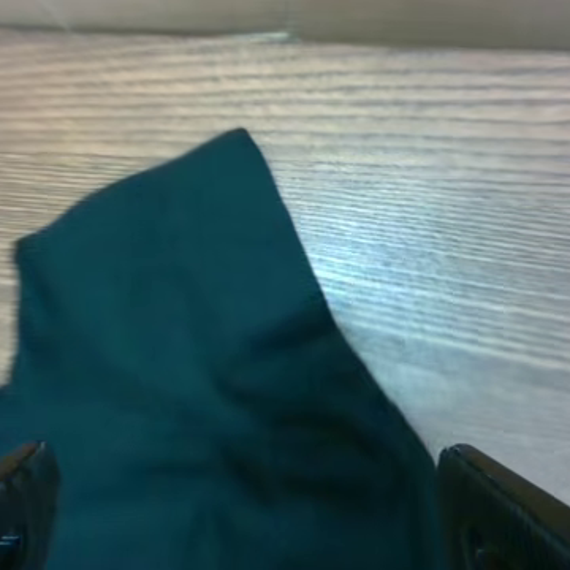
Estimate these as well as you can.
Q1. if the hand moves 0.22 metres straight ahead, does it still fall short of the cloth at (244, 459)
Write 1 for yes and 0 for no.
A1. 0

